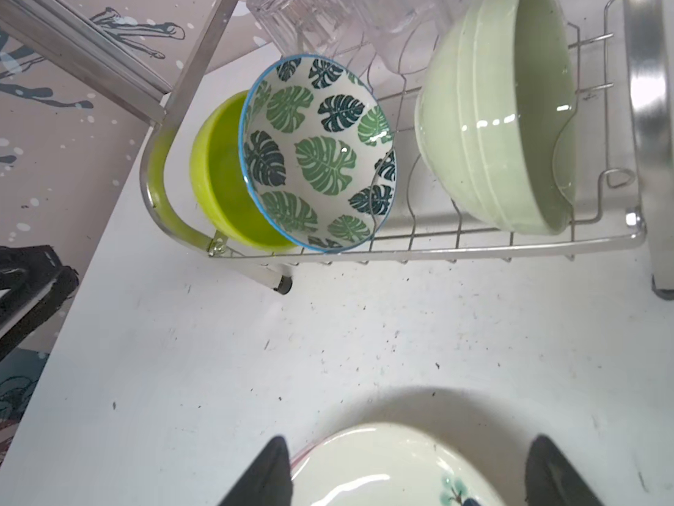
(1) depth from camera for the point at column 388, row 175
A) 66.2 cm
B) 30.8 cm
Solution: B) 30.8 cm
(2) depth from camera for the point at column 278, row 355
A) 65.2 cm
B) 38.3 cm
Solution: B) 38.3 cm
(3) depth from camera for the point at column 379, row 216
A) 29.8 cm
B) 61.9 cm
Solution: A) 29.8 cm
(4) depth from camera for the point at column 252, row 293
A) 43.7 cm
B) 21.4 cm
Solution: A) 43.7 cm
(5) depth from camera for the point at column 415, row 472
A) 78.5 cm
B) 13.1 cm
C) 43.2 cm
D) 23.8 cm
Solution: D) 23.8 cm
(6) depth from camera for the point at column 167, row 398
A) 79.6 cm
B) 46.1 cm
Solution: B) 46.1 cm
